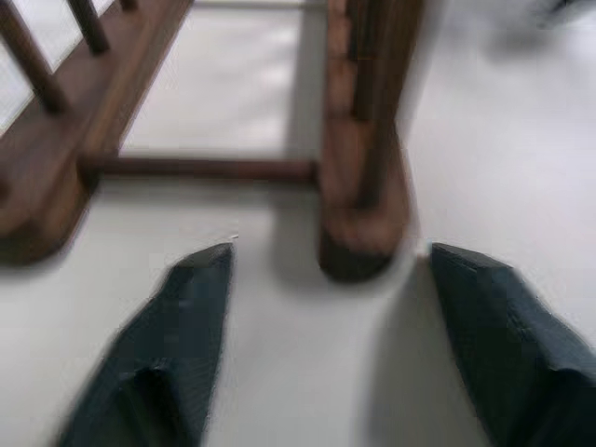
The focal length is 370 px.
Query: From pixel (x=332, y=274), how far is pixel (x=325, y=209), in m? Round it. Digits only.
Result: 0.02
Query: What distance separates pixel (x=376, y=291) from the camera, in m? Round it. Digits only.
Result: 0.10
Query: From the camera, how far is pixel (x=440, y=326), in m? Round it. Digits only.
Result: 0.09
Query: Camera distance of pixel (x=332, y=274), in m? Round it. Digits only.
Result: 0.10
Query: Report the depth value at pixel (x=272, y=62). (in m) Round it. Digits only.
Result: 0.17
